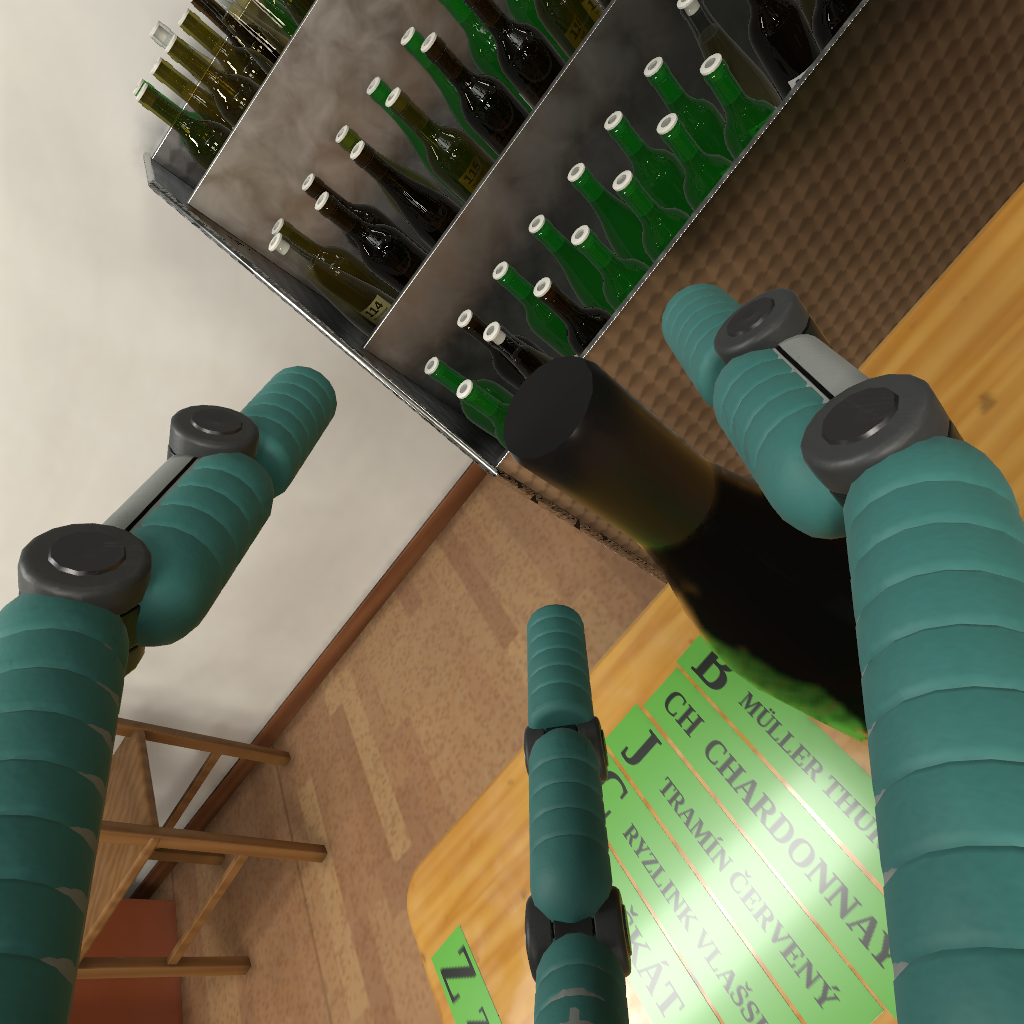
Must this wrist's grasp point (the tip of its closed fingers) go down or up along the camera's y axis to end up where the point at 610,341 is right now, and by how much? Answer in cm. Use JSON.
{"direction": "up", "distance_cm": 22.2}

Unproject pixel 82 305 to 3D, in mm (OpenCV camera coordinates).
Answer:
(-832, -400, 1388)

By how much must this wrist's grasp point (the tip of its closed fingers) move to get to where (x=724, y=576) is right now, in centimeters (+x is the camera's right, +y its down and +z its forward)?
(6.3, 2.7, 4.9)

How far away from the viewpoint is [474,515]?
1.963 m

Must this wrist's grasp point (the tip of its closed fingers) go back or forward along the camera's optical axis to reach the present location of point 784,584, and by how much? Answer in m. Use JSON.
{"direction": "forward", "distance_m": 0.053}

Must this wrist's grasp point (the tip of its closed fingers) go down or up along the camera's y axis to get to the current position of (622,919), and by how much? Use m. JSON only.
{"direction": "down", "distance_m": 0.082}

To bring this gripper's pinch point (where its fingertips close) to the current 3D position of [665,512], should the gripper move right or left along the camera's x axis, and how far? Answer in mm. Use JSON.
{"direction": "right", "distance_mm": 40}

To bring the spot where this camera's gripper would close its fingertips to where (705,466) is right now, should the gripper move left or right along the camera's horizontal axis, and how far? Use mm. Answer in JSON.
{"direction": "right", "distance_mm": 53}

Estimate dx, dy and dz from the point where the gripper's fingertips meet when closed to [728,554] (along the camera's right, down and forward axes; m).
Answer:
(0.062, 0.020, 0.044)

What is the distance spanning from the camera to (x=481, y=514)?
1.943 m

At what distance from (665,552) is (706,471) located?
0.027m

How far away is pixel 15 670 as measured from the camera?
0.077 metres

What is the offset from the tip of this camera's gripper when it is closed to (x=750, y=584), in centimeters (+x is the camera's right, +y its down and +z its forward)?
(7.1, 3.0, 5.1)

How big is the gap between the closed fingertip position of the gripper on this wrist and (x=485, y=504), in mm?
1784

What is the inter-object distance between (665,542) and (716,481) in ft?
0.075

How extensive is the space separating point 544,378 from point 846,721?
19.8 centimetres

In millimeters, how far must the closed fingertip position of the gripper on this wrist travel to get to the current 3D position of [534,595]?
1533

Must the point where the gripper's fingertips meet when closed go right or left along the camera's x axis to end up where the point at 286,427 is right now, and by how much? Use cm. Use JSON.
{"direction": "left", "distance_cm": 4.5}

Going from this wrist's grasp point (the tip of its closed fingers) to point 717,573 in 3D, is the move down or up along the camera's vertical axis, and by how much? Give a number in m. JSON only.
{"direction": "down", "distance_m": 0.026}

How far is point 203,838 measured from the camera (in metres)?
1.609
